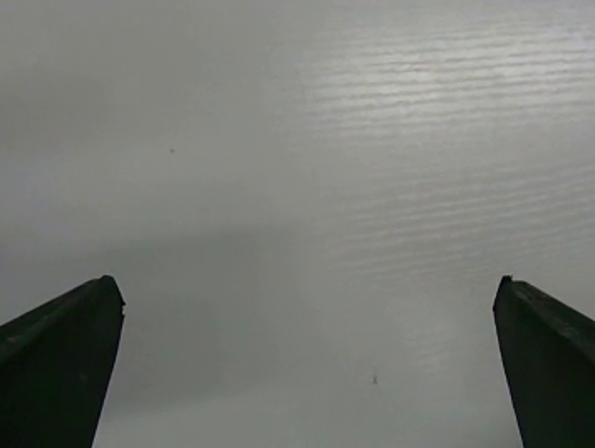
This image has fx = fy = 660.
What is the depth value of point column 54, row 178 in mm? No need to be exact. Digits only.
261
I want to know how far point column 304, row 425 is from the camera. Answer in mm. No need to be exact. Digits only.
291
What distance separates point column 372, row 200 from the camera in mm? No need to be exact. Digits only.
278
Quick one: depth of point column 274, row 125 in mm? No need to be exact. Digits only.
268
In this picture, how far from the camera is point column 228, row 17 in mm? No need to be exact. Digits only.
259
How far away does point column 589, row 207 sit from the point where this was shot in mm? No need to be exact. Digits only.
290
